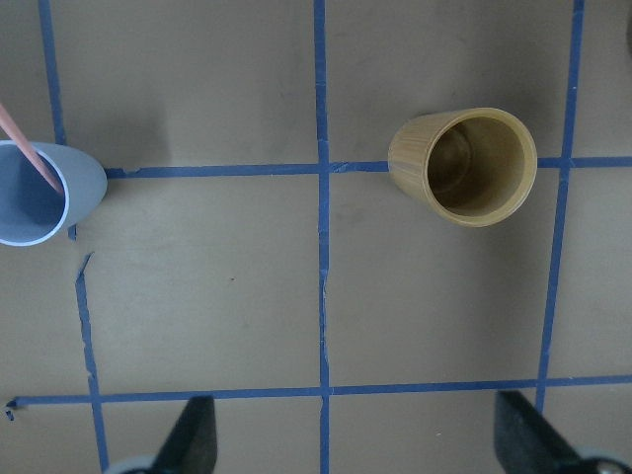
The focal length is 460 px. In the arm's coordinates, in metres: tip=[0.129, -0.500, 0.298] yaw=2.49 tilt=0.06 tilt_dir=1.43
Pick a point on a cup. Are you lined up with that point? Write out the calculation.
Cup: pixel (39, 193)
Where the gripper would land: (320, 244)
Error right in the image ≈ -0.253 m
Error up in the image ≈ 0.058 m
Image right, in the arm's axes = (cos(yaw), sin(yaw)) = (cos(2.49), sin(2.49)) = (-0.795, 0.606)
Image up, in the arm's axes = (-sin(yaw), cos(yaw)) = (-0.606, -0.795)
Move = error right * image right + error up * image up = -0.253 * (-0.795, 0.606) + 0.058 * (-0.606, -0.795) = (0.166, -0.199) m
New position = tip + move = (0.129, -0.500) + (0.166, -0.199) = (0.295, -0.699) m
Distance to move = sqrt(0.166^2 + (-0.199)^2) = 0.259 m
Lined up (within 0.02 m)? 0.259 >= 0.02, so no
